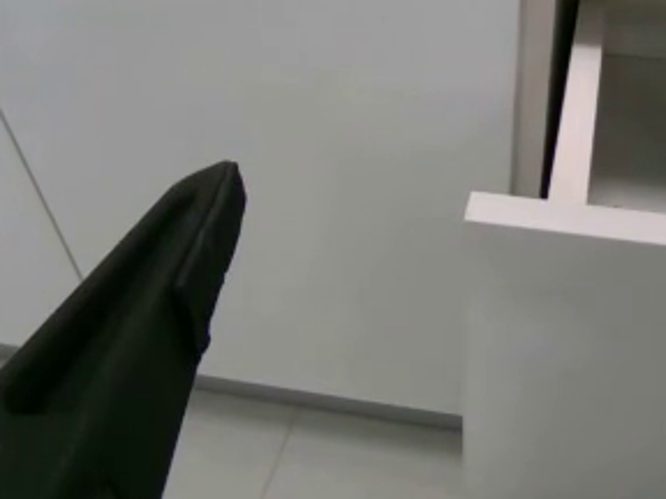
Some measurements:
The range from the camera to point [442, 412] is 72.2 centimeters.
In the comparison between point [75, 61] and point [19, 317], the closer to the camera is point [75, 61].
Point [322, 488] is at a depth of 72.7 centimeters.
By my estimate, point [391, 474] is 72.4 centimeters from the camera.
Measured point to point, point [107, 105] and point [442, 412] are 39.8 centimeters apart.
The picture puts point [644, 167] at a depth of 52.0 centimeters.
